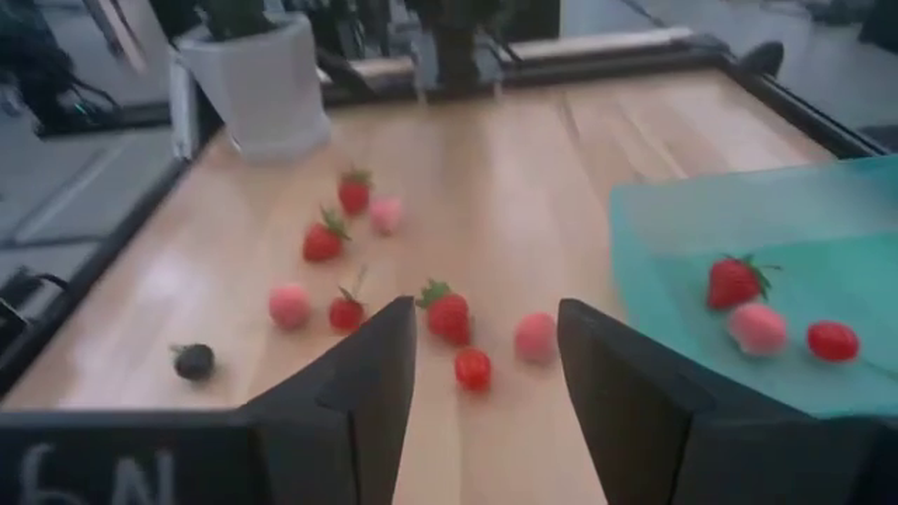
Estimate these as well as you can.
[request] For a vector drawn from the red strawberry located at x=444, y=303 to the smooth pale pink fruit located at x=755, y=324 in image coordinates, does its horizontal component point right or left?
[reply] right
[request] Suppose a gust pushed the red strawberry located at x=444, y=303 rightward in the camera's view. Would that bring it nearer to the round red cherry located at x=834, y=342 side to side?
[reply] yes
